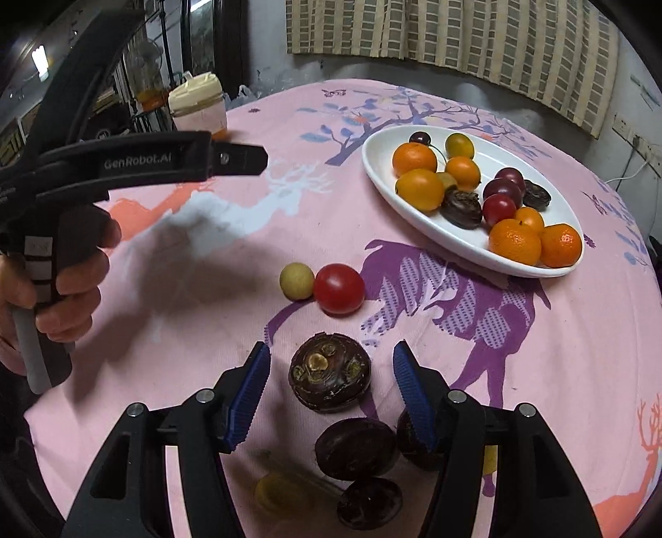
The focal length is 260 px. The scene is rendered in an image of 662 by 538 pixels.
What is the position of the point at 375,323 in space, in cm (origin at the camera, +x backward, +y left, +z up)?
(-15.3, -2.6, -2.5)

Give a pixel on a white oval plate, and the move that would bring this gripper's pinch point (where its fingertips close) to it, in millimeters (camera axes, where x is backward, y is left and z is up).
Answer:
(377, 143), offset (-115, -47, 186)

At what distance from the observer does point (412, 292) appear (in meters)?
0.163

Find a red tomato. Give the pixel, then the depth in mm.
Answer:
(338,288), 144 mm

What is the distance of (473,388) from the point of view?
0.124 meters

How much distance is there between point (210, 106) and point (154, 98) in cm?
264.9

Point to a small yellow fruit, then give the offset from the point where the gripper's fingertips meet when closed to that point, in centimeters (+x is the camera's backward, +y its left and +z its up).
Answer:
[296,281], offset (-2.4, 2.3, 3.7)

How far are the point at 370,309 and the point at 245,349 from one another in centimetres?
8.1

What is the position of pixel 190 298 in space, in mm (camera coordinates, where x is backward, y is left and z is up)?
(-165, 103, -12)

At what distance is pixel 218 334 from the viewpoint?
148 mm

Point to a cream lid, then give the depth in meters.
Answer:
[196,90], 0.227 meters

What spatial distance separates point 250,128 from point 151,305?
13.16 inches

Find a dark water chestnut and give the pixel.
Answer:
[330,373]

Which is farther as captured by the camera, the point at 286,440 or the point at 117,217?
the point at 117,217

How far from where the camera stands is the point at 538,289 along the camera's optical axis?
0.524 feet

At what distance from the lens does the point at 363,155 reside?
20.9 cm

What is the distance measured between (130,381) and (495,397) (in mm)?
236

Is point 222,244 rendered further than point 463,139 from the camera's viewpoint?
No

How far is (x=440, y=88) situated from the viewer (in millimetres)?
748

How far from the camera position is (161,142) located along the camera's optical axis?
2.62 inches

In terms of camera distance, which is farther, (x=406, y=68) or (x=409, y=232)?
(x=406, y=68)

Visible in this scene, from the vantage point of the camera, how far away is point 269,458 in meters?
0.105
